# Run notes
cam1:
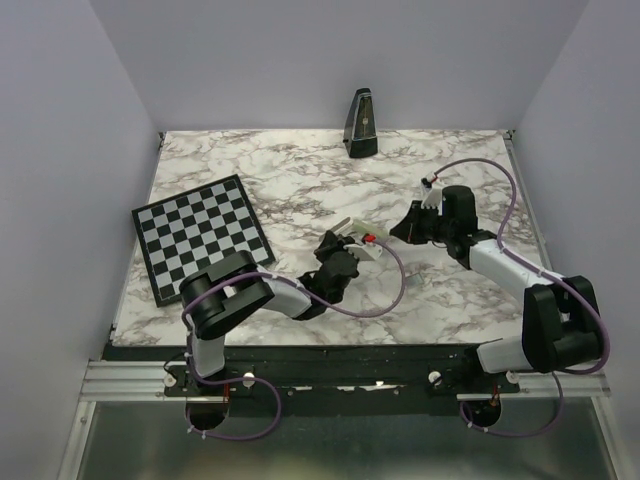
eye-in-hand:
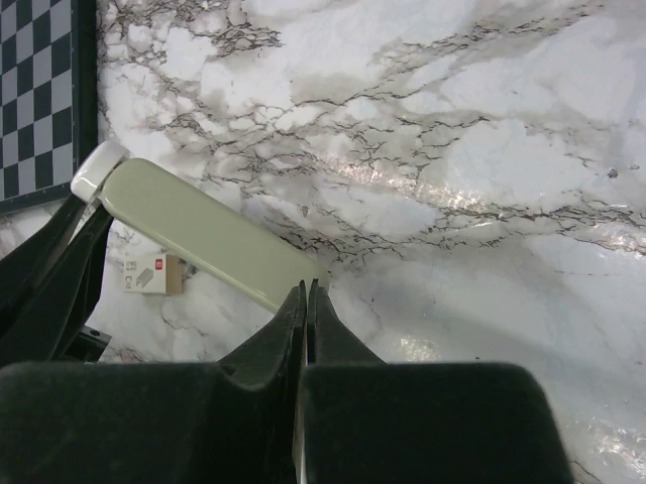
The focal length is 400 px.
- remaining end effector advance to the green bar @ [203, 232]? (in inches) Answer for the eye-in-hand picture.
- 1.1 inches
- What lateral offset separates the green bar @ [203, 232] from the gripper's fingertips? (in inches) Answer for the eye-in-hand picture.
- 1.7 inches to the left
